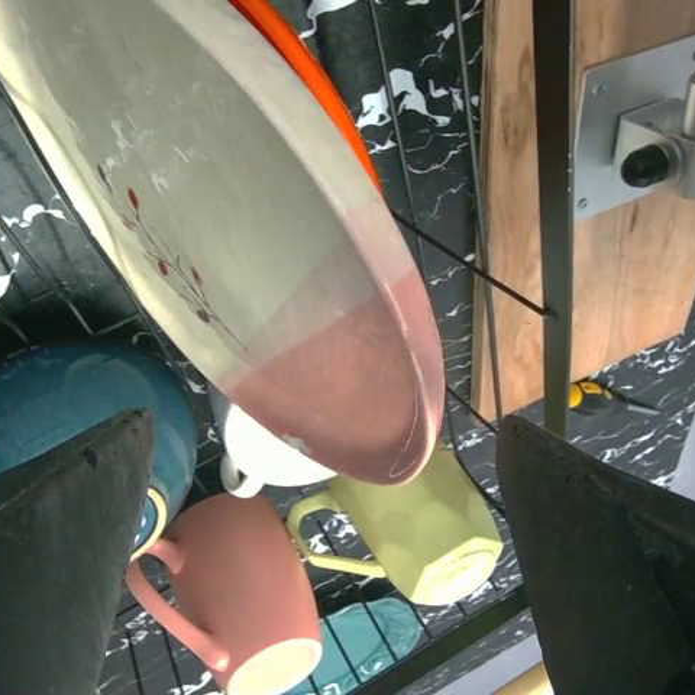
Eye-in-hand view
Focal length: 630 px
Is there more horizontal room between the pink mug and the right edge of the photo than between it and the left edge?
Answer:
yes
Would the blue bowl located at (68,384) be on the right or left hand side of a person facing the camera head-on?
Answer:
right
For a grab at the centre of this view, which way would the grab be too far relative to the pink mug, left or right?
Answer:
right
